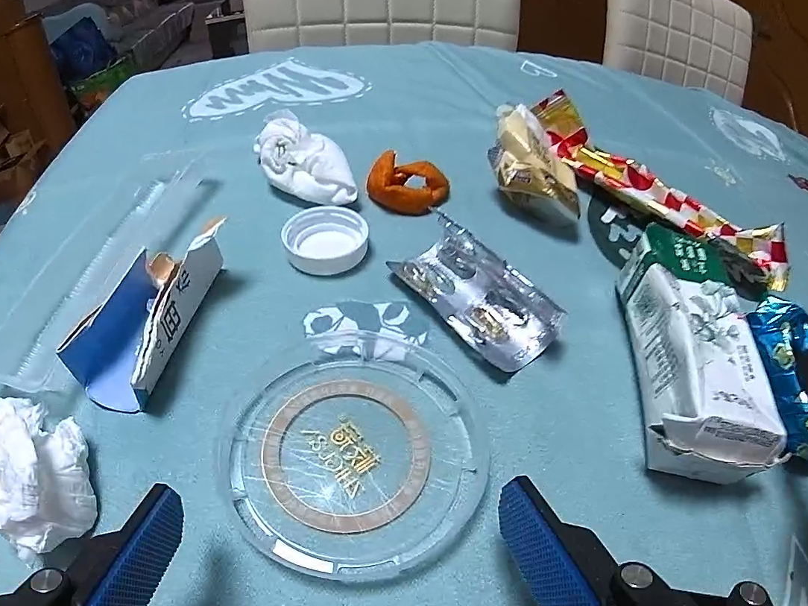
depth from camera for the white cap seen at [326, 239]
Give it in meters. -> Approximately 0.214 m.
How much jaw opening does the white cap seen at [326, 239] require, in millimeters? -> I'd say 41 mm.
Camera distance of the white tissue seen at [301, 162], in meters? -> Estimated at 0.236 m.
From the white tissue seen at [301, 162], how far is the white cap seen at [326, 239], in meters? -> 0.058 m or so.
